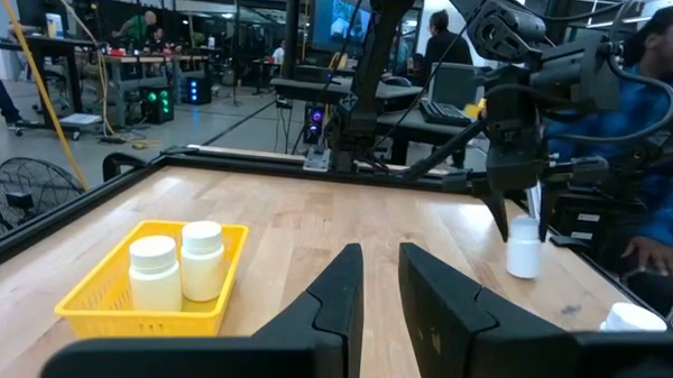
Relative to the camera, point 301,74 is deeper than point 644,224 by 58.7 cm.
The z-distance from the camera to point 522,178 is 37.7 cm.
Measured from the camera, point 165,264 is 31.5 cm away.
distance from point 82,36 to point 125,272 is roughly 412.4 cm
Point 125,272 sits 34.6 cm from the camera.
The camera sees point 82,36 at a depth of 347.4 cm.
